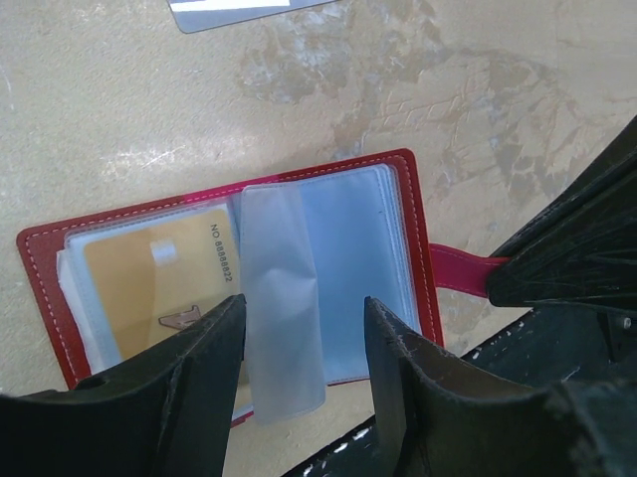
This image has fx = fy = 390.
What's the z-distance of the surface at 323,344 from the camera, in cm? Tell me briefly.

Depth: 16.8 centimetres.

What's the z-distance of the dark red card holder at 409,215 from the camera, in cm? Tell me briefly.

Depth: 16.1 centimetres.

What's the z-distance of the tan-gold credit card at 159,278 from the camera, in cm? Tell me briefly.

Depth: 15.1 centimetres.

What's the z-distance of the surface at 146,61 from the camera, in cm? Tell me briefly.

Depth: 15.1 centimetres.

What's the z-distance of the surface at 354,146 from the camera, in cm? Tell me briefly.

Depth: 19.8 centimetres.

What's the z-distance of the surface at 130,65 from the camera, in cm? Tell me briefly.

Depth: 14.8 centimetres.

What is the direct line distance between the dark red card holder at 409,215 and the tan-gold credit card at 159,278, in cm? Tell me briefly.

Around 10.3 centimetres, point to point.

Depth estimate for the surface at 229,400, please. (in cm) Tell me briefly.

Depth: 12.0 centimetres.

